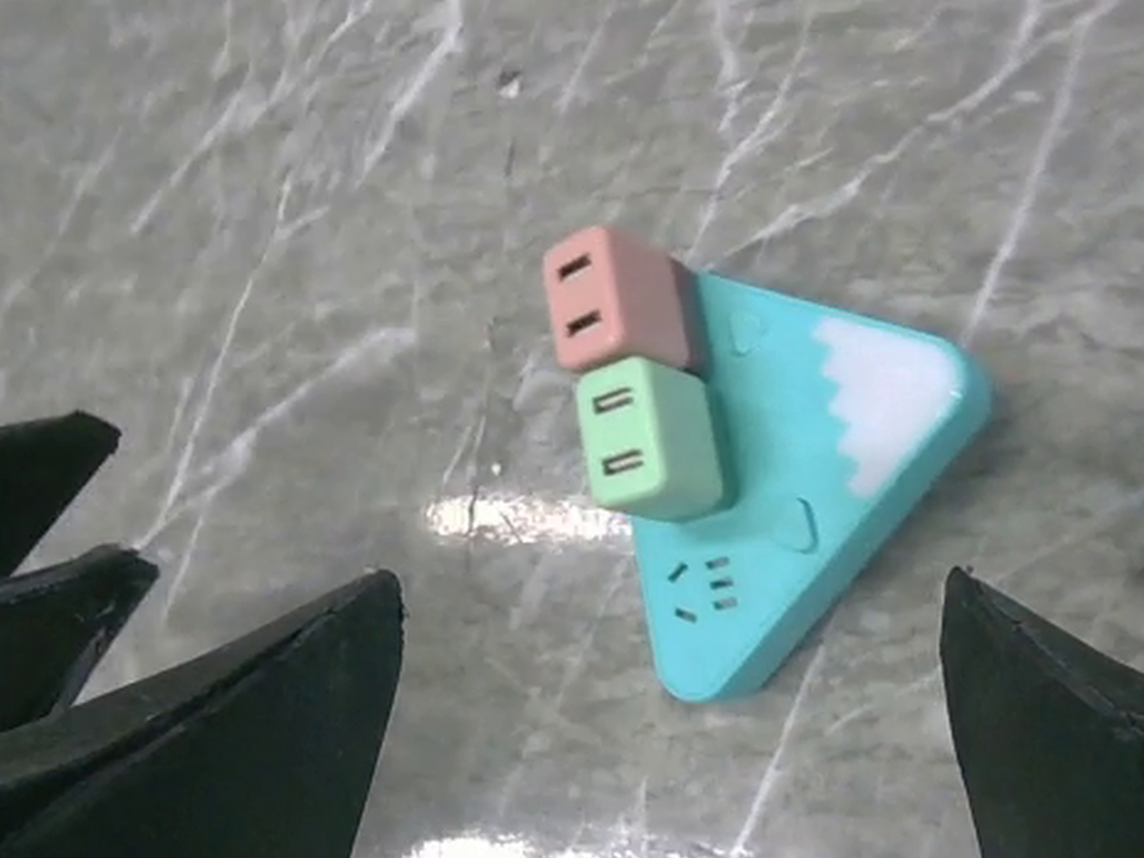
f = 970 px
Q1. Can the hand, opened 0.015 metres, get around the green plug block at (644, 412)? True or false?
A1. false

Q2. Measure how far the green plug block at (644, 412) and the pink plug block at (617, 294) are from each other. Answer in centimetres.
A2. 3.7 centimetres

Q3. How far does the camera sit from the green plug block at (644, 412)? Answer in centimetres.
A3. 26.4 centimetres

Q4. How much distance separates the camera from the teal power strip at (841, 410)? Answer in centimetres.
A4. 28.6 centimetres

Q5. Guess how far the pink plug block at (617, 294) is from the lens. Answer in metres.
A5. 0.275 metres

